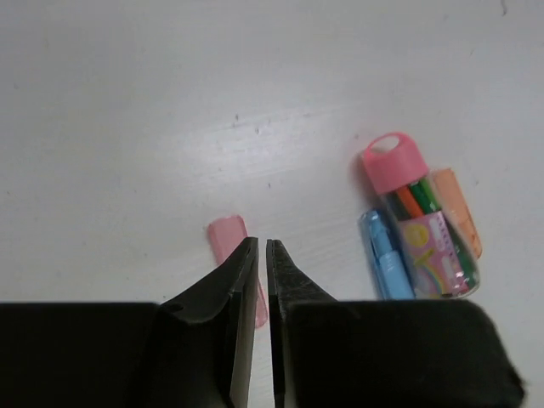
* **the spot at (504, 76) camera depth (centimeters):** 31.9
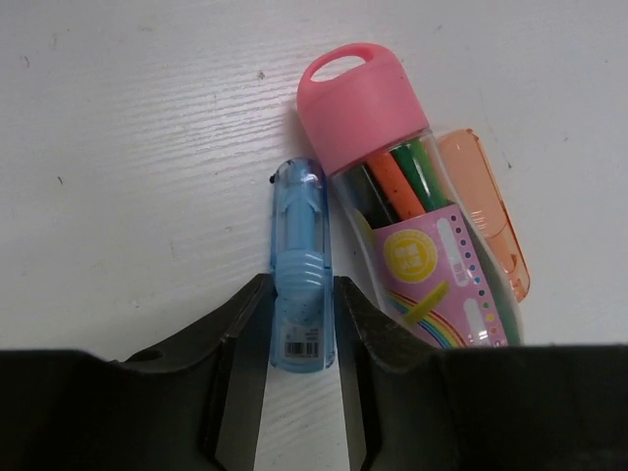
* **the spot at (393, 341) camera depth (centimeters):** 8.2
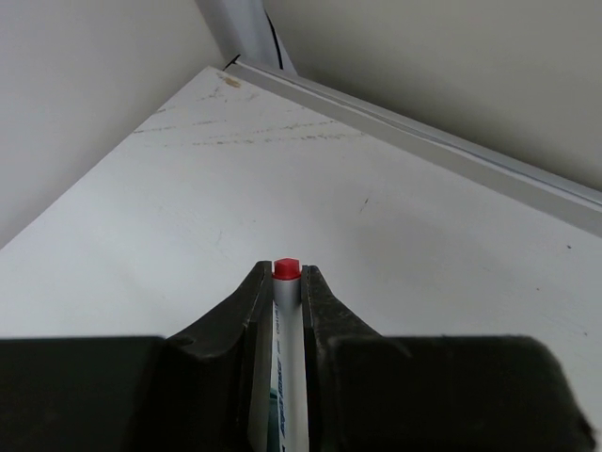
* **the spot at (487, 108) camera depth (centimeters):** 31.4
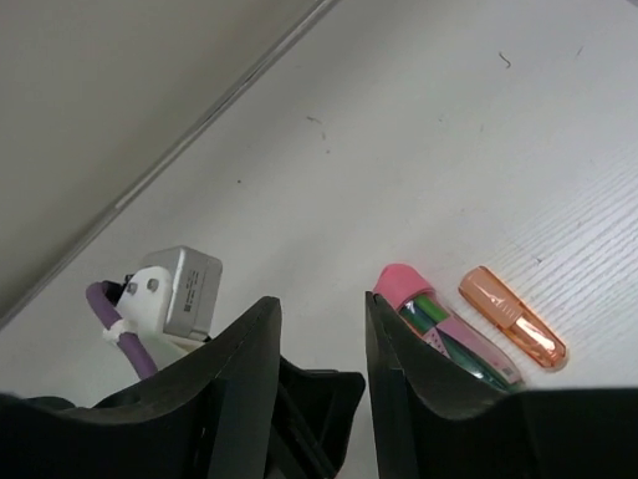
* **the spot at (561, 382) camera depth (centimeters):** 30.3
